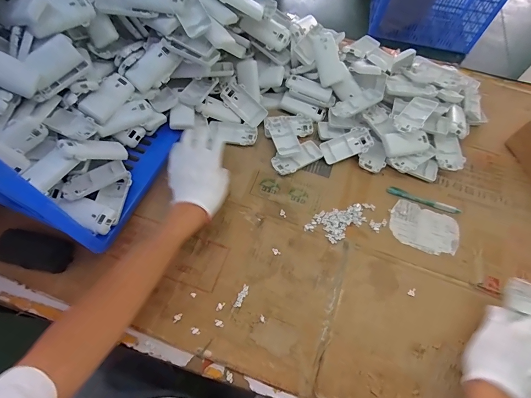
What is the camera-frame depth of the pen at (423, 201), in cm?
55.4
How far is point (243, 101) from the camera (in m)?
0.607
